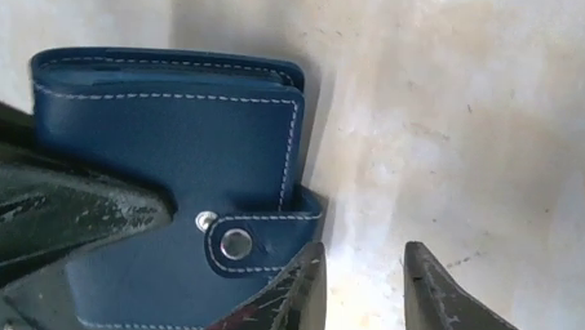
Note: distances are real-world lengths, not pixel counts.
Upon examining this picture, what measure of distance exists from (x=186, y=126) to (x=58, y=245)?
0.055 metres

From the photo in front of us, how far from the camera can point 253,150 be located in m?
0.175

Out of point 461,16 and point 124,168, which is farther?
point 124,168

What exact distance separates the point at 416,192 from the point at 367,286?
0.041 m

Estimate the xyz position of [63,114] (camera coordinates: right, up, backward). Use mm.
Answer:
(-60, 13, -159)

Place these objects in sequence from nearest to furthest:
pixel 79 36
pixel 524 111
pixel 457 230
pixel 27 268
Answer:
pixel 524 111, pixel 457 230, pixel 27 268, pixel 79 36

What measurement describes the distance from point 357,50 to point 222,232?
7.1 cm

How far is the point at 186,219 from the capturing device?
187 mm

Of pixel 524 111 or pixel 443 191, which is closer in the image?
pixel 524 111

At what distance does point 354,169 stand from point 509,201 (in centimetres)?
5.1

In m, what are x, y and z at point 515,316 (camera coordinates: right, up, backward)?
(0.063, -0.043, -0.150)

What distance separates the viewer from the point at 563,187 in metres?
0.134

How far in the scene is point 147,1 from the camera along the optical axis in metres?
0.227

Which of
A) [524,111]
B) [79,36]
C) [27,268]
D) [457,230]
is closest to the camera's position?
[524,111]

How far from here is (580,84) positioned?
126 mm

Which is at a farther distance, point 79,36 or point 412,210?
point 79,36

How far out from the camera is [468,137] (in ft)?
0.488

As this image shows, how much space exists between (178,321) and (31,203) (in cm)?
6.5

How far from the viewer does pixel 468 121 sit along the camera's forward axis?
0.148m

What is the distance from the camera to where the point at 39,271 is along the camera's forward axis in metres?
0.182

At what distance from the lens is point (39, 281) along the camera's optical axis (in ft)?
1.115

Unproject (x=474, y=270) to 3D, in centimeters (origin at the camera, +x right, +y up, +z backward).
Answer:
(5.3, -3.1, -15.6)

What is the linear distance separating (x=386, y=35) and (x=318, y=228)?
69 mm
